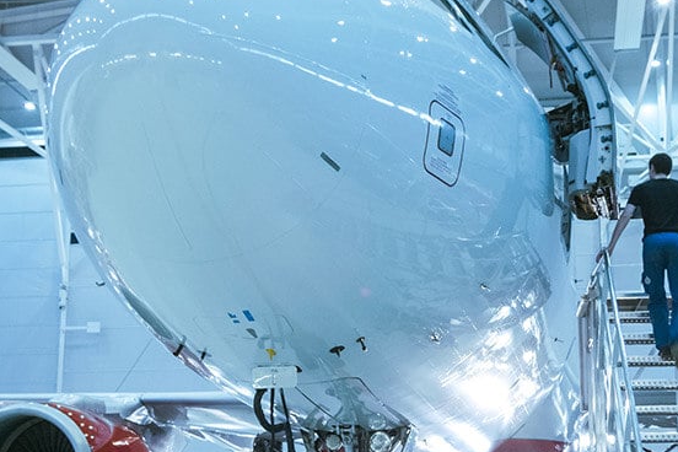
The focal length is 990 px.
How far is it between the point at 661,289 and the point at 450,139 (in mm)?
2321

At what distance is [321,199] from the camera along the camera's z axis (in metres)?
3.82

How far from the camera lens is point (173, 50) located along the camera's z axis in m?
3.58

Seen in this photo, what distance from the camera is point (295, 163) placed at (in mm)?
3713

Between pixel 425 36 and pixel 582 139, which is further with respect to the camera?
pixel 582 139

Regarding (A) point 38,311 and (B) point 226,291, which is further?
(A) point 38,311

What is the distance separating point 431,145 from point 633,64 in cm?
1815

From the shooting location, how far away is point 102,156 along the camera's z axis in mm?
3838

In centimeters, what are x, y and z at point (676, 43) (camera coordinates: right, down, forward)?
(693, -373, 2041)

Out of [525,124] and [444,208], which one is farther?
[525,124]

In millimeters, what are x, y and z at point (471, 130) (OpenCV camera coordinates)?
(578, -411, 4353)

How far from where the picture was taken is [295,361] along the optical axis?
472cm

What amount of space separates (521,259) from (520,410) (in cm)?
246

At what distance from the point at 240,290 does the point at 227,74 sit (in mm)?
981

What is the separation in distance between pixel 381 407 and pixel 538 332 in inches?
53.9

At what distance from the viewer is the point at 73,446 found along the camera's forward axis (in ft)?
22.9

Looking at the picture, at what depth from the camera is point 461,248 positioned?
14.4 ft

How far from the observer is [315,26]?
149 inches

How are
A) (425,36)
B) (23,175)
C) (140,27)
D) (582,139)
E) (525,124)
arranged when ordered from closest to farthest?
1. (140,27)
2. (425,36)
3. (525,124)
4. (582,139)
5. (23,175)

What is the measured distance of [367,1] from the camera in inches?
163

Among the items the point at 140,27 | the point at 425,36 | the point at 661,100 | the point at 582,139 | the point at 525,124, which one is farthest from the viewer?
the point at 661,100

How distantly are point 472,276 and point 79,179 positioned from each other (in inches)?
70.7

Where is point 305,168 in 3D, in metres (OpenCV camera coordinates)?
(-0.12, -0.21, 3.74)
